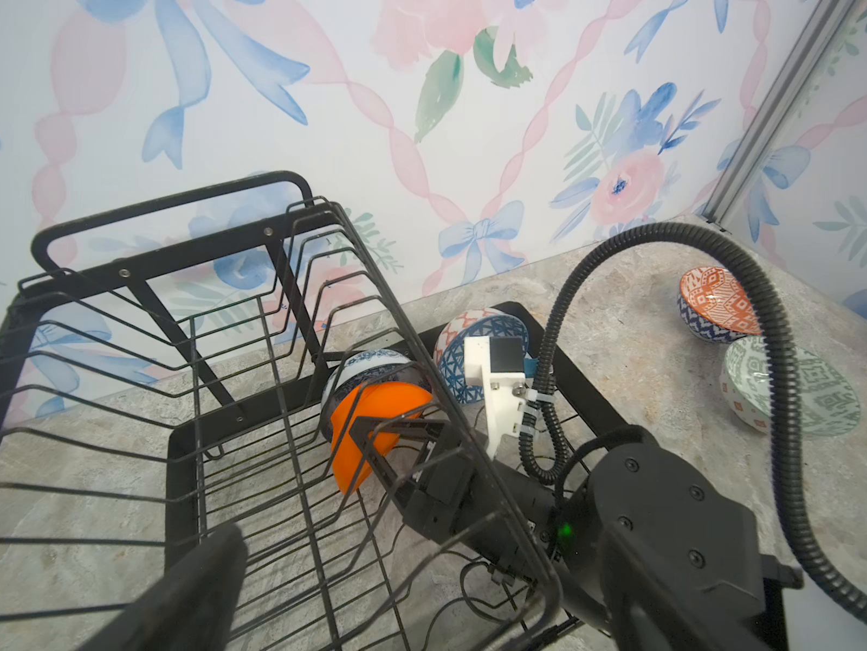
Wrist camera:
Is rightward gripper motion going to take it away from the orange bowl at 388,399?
Yes.

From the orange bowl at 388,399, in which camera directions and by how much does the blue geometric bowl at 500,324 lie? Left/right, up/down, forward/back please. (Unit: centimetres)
Right 11.5cm, up 6.3cm, forward 7.7cm.

